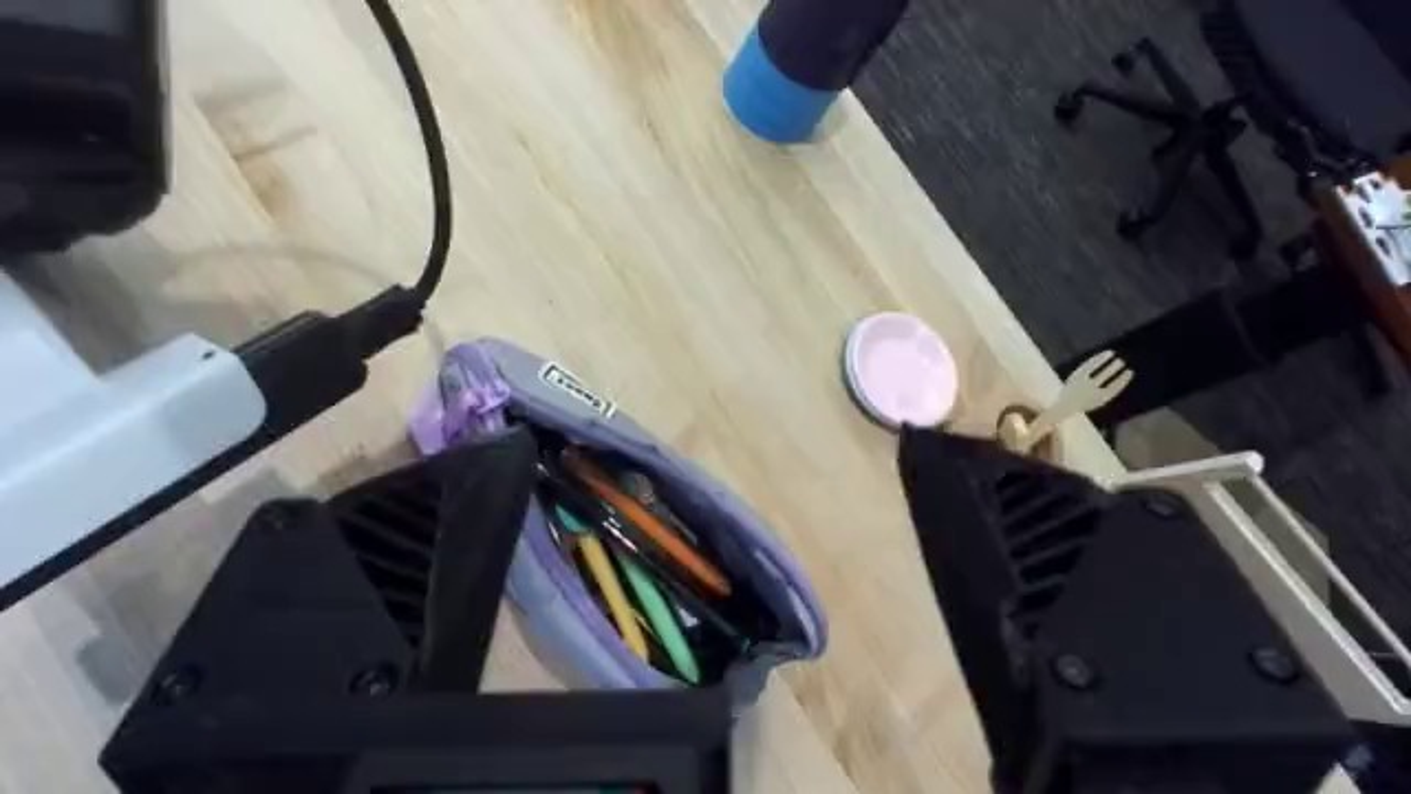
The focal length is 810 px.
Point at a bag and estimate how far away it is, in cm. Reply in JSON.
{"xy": [501, 387], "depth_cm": 33.0}
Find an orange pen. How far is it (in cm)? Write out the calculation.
Pixel: (658, 532)
Edge pixels: (563, 453), (730, 593)
Size in pixels = sqrt((730 - 563)^2 + (593 - 453)^2) = 218 px
Real size ≈ 11.0 cm
Depth = focal length * real size / size in pixels = 810 * 11.0 / 218 = 40.9 cm
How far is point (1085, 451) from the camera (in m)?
0.579
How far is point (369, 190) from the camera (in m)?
0.438
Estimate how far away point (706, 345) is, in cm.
48.6
